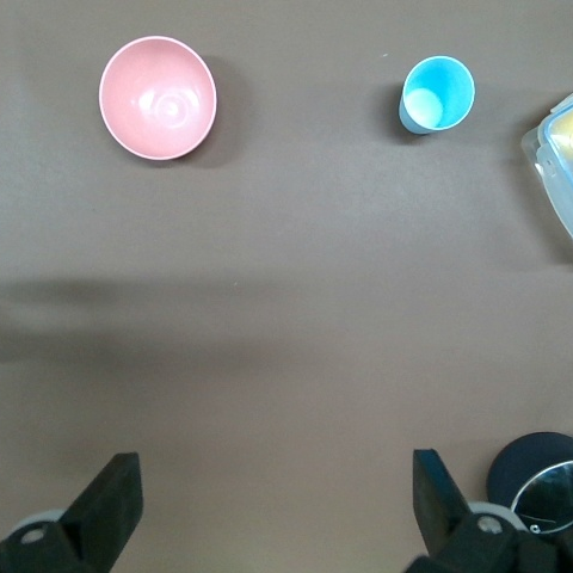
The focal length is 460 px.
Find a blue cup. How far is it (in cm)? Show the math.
Position in the image: (438, 90)
Endpoints: (436, 56), (436, 130)
Size in pixels = 130 - 56 = 74 px
Real size ≈ 8.9 cm
Distance = focal length · real size / size in pixels = 460 · 8.9 / 74 = 55.3 cm
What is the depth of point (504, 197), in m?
0.584
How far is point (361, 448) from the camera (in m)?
0.639
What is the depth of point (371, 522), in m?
0.656
